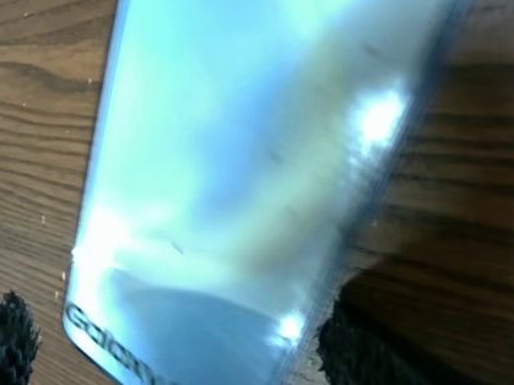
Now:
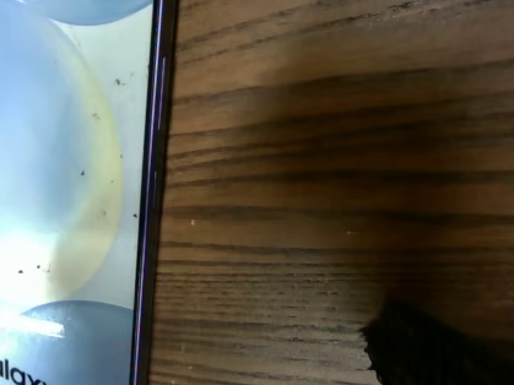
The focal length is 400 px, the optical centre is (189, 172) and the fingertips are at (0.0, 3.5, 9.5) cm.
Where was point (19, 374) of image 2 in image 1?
[118, 348]
